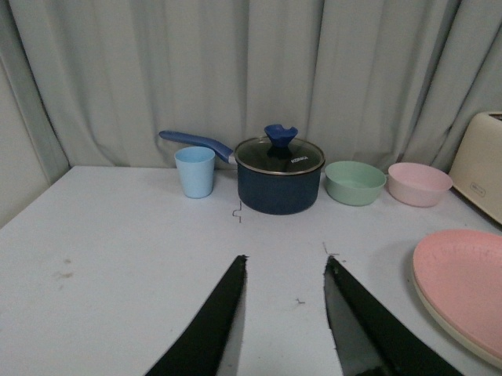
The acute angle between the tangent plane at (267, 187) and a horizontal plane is 83°.
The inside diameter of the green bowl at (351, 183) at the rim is 106 mm.
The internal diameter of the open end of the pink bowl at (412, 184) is 106 mm.
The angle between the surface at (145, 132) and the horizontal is 78°.
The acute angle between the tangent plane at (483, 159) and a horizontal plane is 89°.
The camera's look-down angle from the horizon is 30°.
